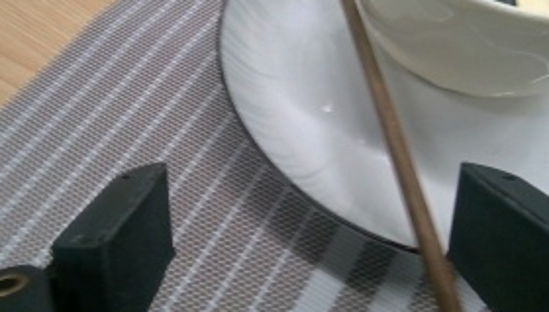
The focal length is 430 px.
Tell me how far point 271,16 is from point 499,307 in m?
0.147

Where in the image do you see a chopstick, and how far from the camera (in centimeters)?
(389,138), 16.2 centimeters

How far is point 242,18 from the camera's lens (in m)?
0.175

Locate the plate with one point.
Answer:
[300, 128]

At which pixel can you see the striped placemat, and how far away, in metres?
(155, 108), 0.185 metres

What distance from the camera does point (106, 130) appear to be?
7.06 inches

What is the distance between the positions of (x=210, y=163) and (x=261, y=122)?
1.18 inches

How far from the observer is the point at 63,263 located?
0.066 m

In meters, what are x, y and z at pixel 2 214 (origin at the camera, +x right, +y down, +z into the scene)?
(-0.105, 0.023, 0.162)

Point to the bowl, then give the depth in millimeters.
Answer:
(489, 32), 121 millimeters

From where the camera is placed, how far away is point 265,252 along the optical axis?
155 mm

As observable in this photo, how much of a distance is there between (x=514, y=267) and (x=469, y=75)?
0.081 meters

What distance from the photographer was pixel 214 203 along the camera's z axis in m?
0.164

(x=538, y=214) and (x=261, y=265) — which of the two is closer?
(x=538, y=214)

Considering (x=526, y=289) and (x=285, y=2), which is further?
(x=285, y=2)

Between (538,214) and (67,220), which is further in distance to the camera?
(67,220)

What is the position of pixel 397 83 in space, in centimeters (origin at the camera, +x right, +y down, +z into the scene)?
(5.2, -3.1, 18.1)

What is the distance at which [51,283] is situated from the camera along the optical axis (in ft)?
0.219

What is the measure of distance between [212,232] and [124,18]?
11.9 cm

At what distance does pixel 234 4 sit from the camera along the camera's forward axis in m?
0.172

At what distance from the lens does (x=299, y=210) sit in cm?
16.2
